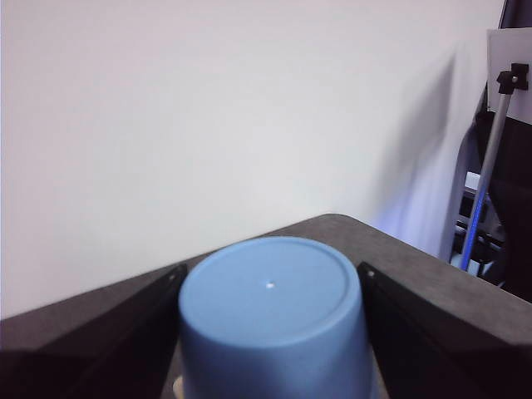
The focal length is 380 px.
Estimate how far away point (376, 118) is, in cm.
93.7
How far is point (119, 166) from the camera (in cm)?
59.6
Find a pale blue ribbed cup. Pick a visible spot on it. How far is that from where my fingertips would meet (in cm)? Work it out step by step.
Where the fingertips would meet: at (271, 276), depth: about 13.3 cm
Pale blue ribbed cup: at (274, 323), depth: about 9.8 cm
Forward = object depth - fingertip depth = 9.8 - 13.3 = -3.5 cm
Right of the fingertips: about 0.1 cm
Down from the fingertips: about 0.5 cm
Total distance = sqrt(forward^2 + right^2 + down^2) = sqrt((-3.5)^2 + 0.1^2 + 0.5^2) = 3.5 cm
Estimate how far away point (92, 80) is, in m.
0.53
